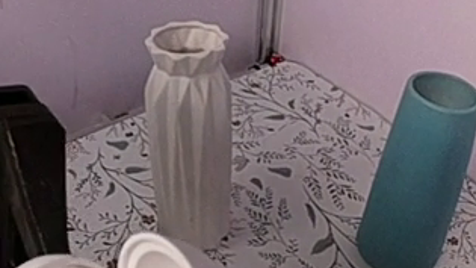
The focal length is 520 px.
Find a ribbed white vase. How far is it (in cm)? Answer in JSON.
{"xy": [186, 91], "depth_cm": 42.3}
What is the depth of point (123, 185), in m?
0.630
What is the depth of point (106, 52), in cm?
72.0
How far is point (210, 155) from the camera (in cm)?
47.4
